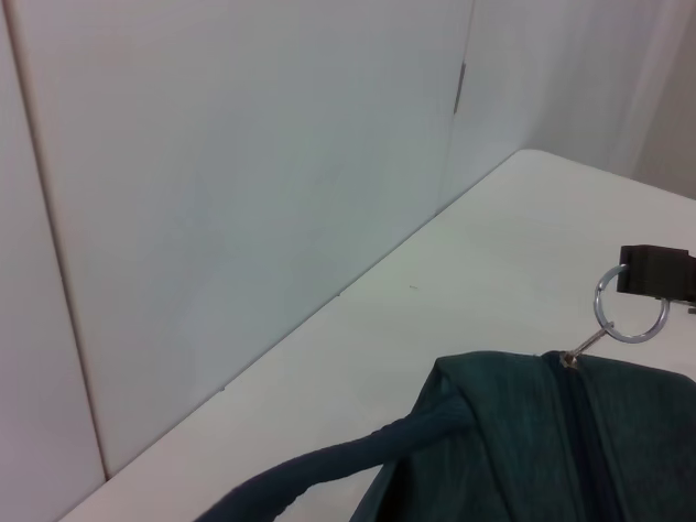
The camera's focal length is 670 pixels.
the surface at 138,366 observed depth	0.364 meters.
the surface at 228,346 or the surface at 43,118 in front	The surface at 43,118.
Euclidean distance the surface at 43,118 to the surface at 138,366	0.154 meters.
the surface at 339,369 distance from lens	0.469 meters.
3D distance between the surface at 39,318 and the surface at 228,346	0.151 meters.
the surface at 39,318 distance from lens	0.296 meters.
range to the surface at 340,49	0.398 meters.
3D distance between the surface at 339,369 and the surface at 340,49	0.213 meters.
